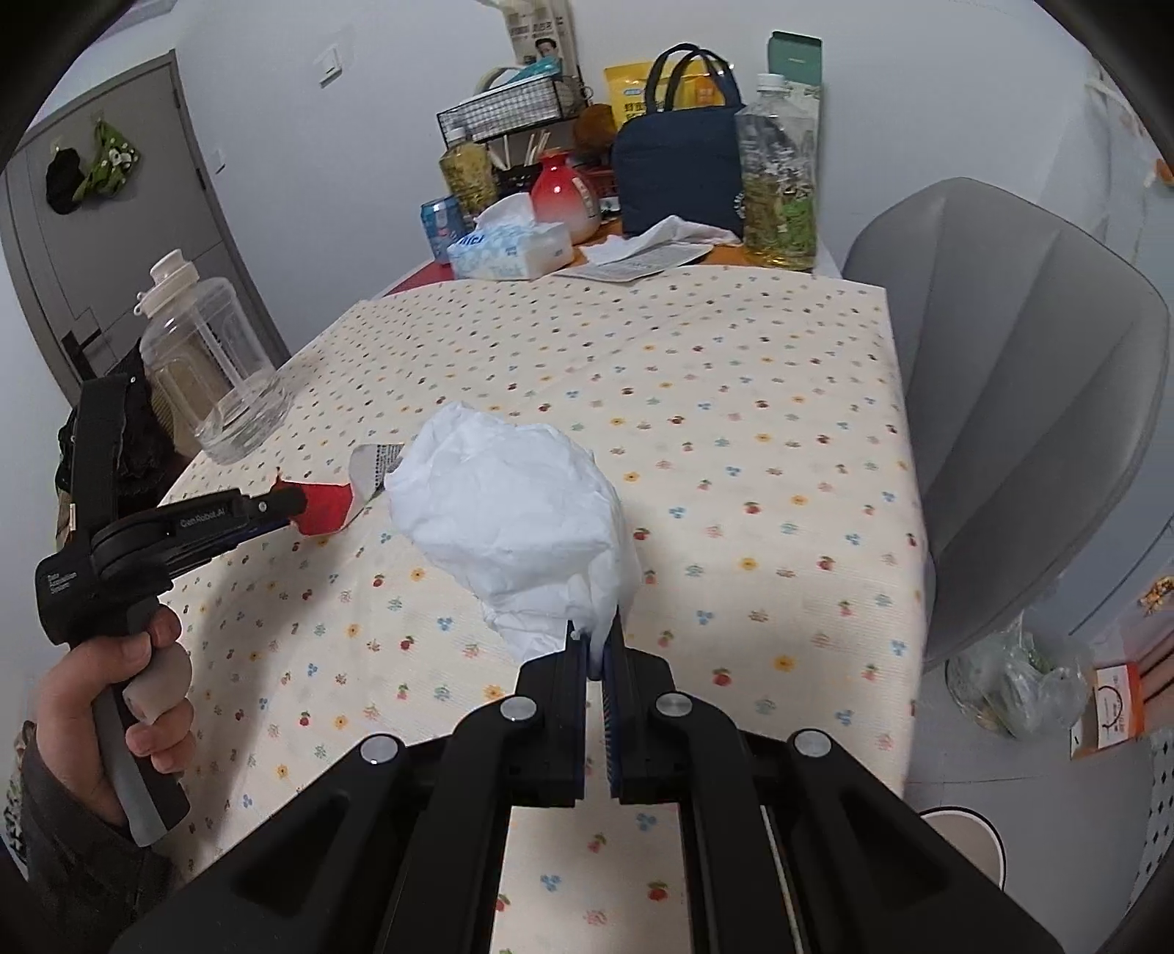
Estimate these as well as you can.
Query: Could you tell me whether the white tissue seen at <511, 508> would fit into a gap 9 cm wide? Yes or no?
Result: yes
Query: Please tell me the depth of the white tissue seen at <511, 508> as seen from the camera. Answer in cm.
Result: Its depth is about 11.4 cm.
